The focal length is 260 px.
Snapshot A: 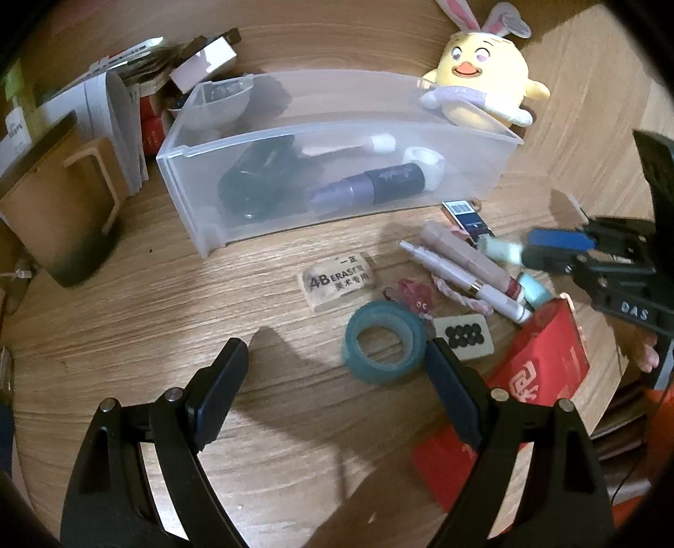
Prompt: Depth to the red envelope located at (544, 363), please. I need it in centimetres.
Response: 10

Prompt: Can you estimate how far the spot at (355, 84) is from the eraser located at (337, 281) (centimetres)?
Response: 23

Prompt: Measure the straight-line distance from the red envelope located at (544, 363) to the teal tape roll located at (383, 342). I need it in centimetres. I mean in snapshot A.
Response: 9

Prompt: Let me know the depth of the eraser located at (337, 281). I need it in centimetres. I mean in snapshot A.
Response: 14

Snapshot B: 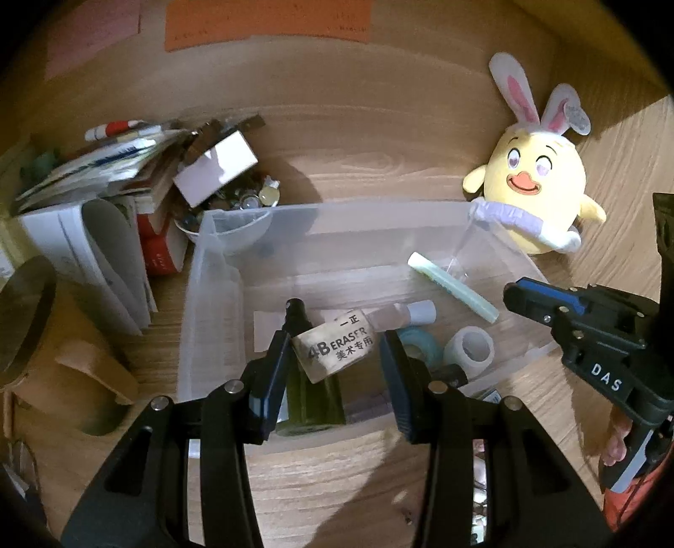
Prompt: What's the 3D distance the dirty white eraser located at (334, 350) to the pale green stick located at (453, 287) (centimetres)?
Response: 16

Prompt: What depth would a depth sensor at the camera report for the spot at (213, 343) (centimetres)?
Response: 13

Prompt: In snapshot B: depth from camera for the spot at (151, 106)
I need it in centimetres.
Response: 17

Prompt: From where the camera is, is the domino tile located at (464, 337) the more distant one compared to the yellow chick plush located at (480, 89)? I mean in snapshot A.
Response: no

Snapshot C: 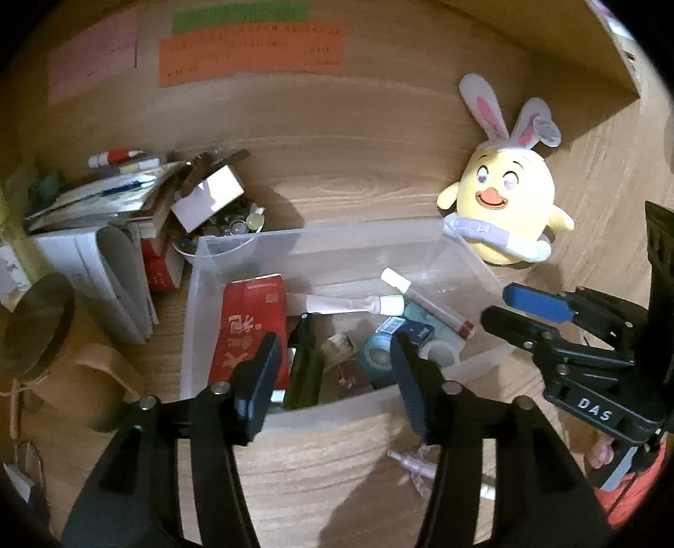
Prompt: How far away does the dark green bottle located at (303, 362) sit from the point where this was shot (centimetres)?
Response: 17

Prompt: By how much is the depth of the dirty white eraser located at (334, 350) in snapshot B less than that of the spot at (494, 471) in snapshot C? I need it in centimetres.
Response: 2

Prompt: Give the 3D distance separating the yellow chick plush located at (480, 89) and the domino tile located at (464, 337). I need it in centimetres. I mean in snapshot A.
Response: 33

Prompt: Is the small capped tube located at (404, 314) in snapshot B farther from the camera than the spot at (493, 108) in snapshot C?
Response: no

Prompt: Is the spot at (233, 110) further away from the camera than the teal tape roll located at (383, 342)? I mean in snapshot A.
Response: yes

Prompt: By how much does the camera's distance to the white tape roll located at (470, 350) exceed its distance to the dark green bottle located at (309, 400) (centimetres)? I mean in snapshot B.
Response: 5

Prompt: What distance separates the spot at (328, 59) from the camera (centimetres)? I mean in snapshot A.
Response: 28

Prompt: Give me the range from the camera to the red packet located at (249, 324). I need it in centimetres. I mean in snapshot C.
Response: 19

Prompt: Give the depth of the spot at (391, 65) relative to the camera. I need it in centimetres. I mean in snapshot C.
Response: 24

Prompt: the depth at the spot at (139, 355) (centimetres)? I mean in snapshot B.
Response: 16

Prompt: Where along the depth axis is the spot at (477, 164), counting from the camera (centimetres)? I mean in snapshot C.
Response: 31

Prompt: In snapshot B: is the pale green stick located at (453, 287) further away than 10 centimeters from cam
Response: yes

